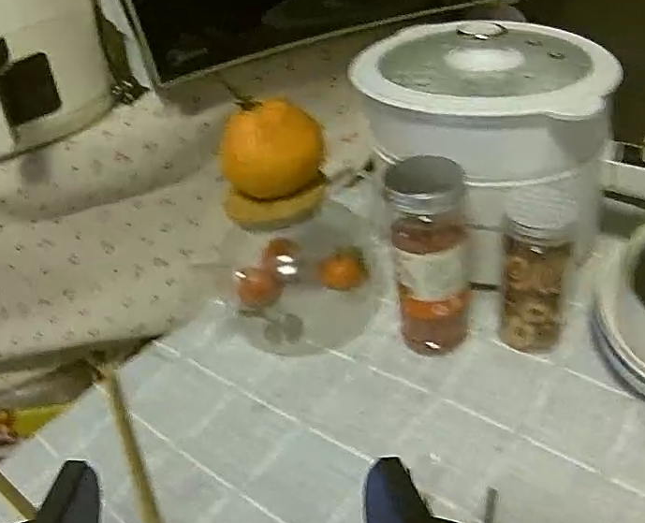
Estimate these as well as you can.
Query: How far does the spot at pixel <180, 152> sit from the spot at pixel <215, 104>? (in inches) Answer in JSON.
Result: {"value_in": 2.7}
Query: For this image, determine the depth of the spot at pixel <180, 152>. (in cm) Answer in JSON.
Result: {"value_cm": 63.2}
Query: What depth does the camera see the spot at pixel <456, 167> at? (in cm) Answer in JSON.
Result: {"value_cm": 38.6}
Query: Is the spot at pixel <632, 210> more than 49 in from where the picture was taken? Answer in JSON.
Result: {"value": false}
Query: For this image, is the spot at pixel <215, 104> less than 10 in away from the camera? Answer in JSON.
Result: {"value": false}
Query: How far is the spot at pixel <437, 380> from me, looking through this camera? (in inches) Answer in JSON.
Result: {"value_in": 16.9}
